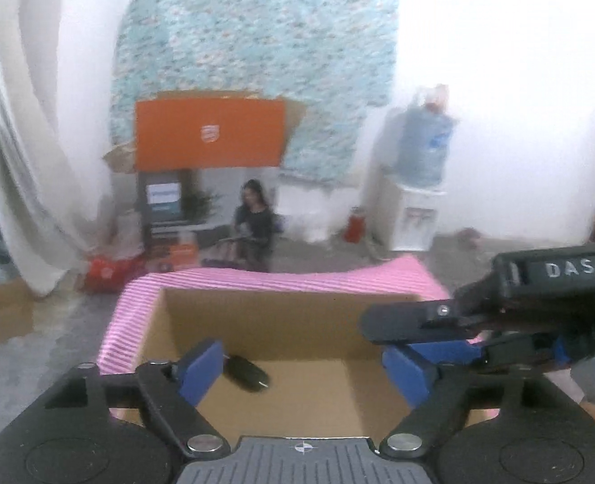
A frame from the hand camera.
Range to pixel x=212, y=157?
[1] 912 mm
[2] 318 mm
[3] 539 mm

[1]

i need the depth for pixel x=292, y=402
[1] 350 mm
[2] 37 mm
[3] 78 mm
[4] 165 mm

[1]

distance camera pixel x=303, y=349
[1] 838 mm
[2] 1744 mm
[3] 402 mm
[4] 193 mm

[3]

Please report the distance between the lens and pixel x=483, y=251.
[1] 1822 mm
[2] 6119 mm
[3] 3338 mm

[1]

